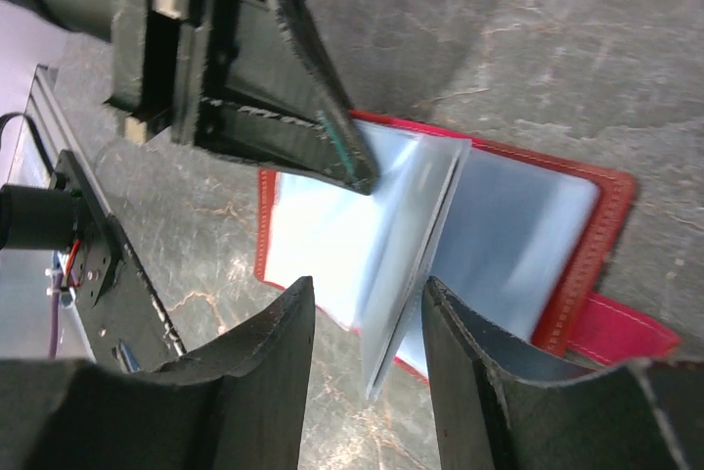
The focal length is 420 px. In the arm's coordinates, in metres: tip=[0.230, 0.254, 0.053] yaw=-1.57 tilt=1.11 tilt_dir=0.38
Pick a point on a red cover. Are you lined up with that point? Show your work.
Red cover: pixel (586, 327)
Going straight down, the gripper lands at: (406, 283)
Gap right in the picture ≈ 0.061 m
Gap up in the picture ≈ -0.015 m
Picture right, in the arm's axes = (cos(yaw), sin(yaw)) = (cos(-1.57), sin(-1.57)) = (0.001, -1.000)
Picture up, in the arm's axes = (-sin(yaw), cos(yaw)) = (1.000, 0.001)
Move = gap right × picture right + gap up × picture up = 0.061 × (0.001, -1.000) + (-0.015) × (1.000, 0.001) = (-0.015, -0.061) m
New position = tip + move = (0.230, 0.254) + (-0.015, -0.061) = (0.215, 0.193) m
Distance to move = √((-0.015)² + (-0.061)²) = 0.063 m
Lined up (within 0.02 m)? 0.063 ≥ 0.02, so no
